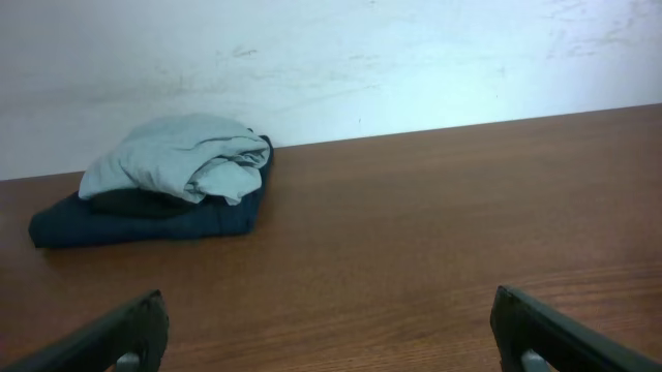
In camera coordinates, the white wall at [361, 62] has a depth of 0.568 meters.
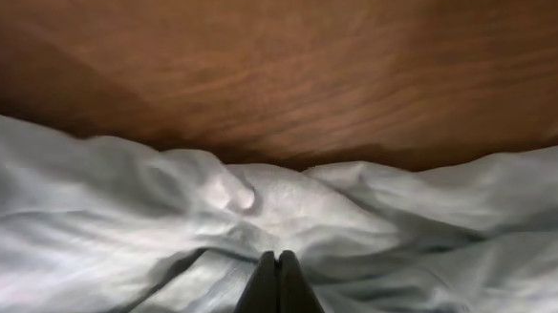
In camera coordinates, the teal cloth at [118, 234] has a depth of 0.119 meters.
